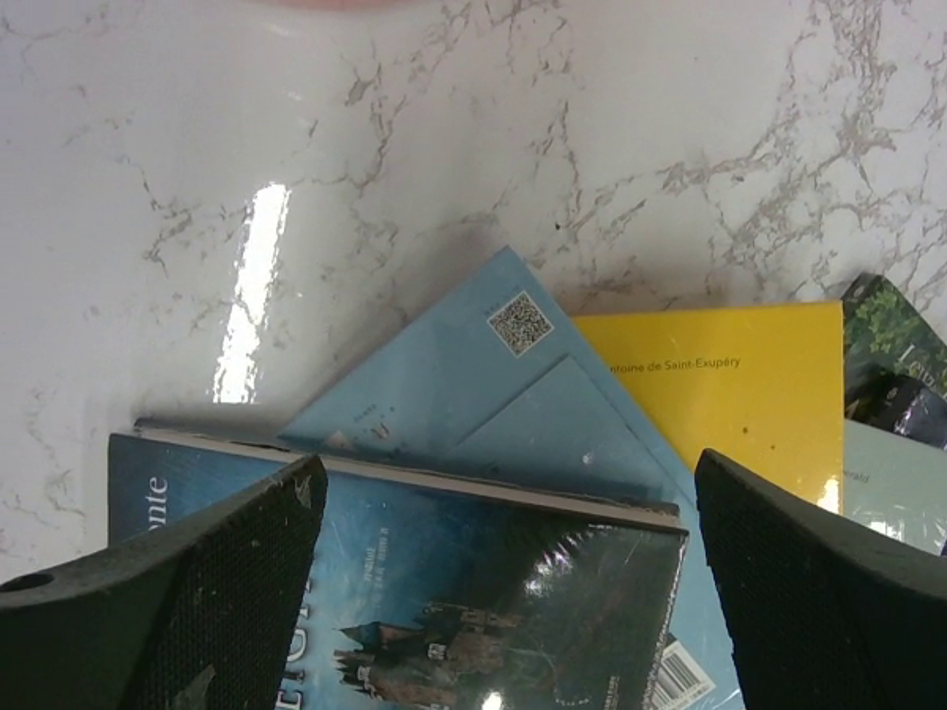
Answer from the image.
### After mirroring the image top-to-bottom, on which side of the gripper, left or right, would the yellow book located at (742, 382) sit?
right

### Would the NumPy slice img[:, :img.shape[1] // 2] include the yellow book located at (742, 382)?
no

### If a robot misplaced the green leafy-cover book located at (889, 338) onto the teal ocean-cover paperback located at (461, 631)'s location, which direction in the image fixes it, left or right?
right

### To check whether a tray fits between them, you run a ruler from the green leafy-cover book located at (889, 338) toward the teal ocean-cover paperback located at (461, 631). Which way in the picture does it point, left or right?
left

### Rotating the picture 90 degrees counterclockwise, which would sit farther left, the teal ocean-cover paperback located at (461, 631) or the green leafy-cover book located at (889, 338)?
the green leafy-cover book

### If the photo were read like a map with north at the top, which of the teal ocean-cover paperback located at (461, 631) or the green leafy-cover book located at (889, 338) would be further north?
the green leafy-cover book

